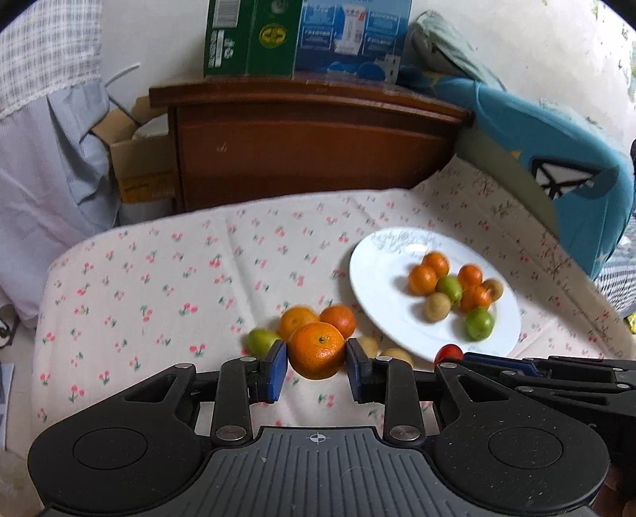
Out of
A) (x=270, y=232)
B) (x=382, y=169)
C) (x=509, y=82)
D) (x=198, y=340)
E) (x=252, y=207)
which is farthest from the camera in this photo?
(x=509, y=82)

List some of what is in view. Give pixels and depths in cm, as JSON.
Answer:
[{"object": "dark wooden headboard", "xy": [310, 151], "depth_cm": 41.0}, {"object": "cherry-print cloth", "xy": [158, 278], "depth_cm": 27.3}, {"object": "green fruit", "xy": [260, 341], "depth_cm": 22.0}, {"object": "green carton", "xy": [249, 38], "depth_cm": 26.7}, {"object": "orange", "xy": [317, 350], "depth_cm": 14.0}, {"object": "blue box", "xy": [352, 38], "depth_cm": 47.1}]

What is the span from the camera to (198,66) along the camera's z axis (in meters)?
0.585

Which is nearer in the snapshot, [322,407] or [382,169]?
[322,407]

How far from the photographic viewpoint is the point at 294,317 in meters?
0.232

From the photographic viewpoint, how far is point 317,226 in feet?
1.217

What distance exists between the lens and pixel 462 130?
1.446 feet

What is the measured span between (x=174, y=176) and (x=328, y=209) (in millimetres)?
233

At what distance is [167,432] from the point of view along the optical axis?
56 mm

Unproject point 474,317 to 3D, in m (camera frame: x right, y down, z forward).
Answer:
(0.150, 0.040, 0.256)

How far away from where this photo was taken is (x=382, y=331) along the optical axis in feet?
0.807

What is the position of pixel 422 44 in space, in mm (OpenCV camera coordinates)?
(201, -447, 421)

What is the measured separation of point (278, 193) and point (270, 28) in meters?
0.251

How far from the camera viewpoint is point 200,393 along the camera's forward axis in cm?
8.9

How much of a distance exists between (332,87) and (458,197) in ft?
0.850

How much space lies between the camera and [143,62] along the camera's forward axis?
517 mm

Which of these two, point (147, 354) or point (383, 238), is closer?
point (147, 354)

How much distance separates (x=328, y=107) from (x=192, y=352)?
1.145 feet
